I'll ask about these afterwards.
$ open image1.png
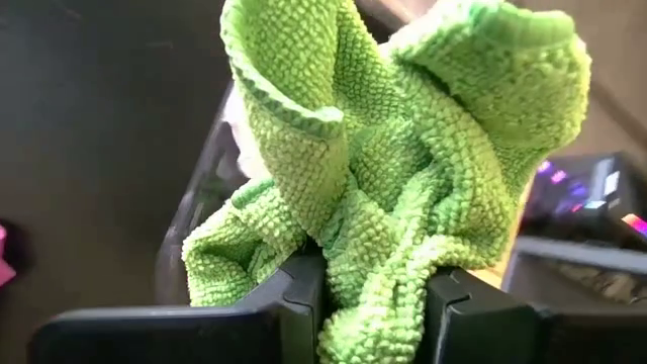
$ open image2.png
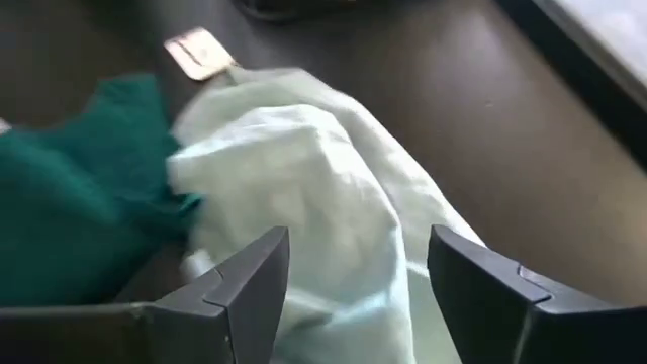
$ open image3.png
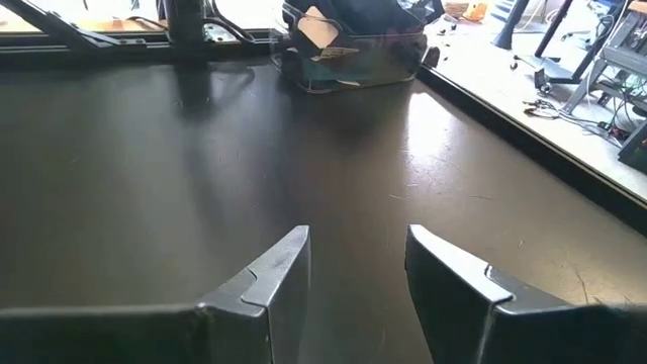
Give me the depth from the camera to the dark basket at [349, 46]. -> 46.6 cm.
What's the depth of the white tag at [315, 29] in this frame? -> 44.2 cm.
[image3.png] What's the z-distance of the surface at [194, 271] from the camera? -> 24.1 cm.
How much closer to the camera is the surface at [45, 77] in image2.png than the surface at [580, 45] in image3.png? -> 323.9 cm.
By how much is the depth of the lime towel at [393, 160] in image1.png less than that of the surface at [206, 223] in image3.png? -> 18.7 cm.
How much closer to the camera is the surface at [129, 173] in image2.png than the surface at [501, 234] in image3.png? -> 16.1 cm.
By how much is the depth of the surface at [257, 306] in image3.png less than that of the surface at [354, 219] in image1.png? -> 2.2 cm.
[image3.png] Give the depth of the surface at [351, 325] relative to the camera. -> 22.9 cm.
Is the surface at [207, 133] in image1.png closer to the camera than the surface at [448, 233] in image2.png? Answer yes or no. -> No.
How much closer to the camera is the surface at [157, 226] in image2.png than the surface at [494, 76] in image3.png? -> 293.3 cm.
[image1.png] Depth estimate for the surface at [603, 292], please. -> 156.1 cm.
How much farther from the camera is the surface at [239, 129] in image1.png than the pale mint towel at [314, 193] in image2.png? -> 9.9 cm.
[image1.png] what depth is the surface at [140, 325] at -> 3.5 cm.
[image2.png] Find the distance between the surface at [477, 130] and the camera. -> 22.4 cm.
